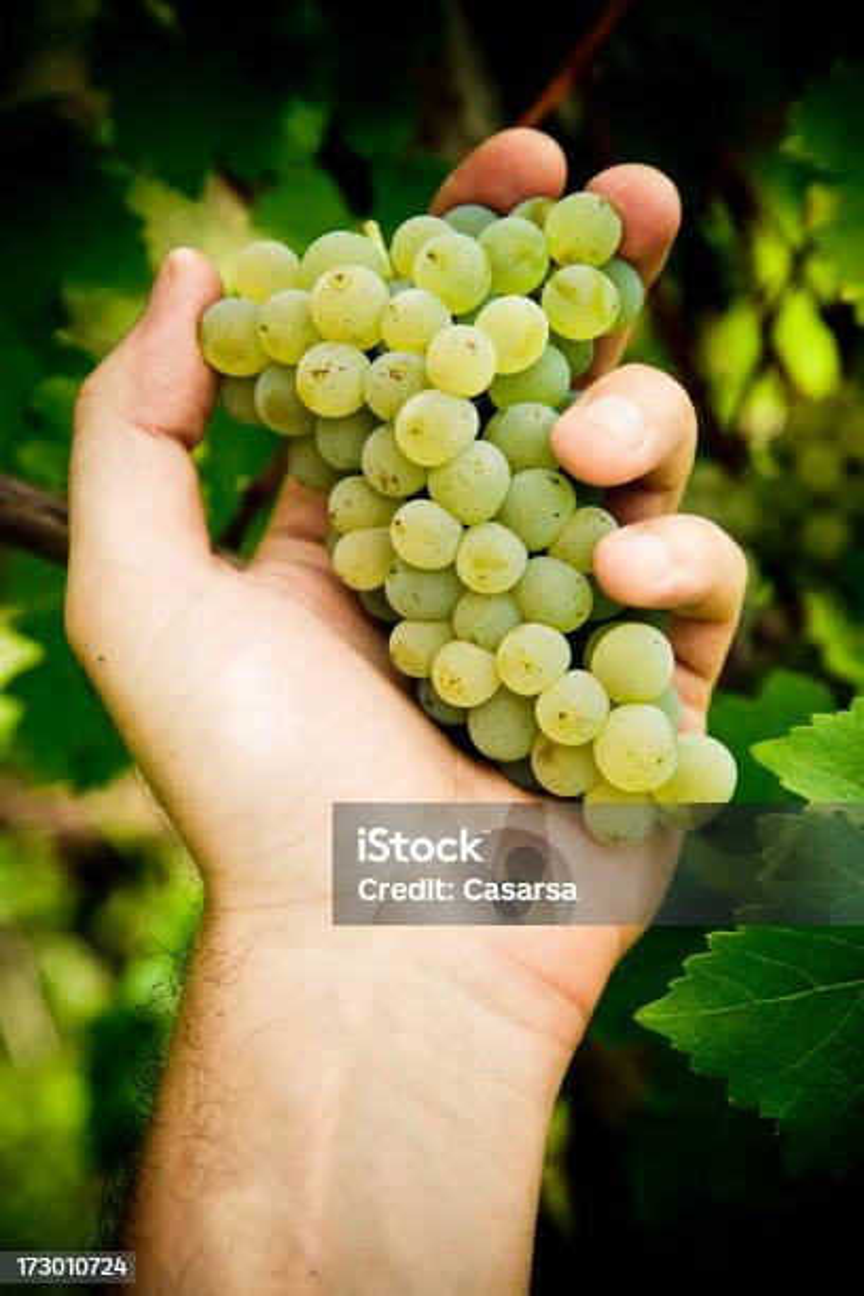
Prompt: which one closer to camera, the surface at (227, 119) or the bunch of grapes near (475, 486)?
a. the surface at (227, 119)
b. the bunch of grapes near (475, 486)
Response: b

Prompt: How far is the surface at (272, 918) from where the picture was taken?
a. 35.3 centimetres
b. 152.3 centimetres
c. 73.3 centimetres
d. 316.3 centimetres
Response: a

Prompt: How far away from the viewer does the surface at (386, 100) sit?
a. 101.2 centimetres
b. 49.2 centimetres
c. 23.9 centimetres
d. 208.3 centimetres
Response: b

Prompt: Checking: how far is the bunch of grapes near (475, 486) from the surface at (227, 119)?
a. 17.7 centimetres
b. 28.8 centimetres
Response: a

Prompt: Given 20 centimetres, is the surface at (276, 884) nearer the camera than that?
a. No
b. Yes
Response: a

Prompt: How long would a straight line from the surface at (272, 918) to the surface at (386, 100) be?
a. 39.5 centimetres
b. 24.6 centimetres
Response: b

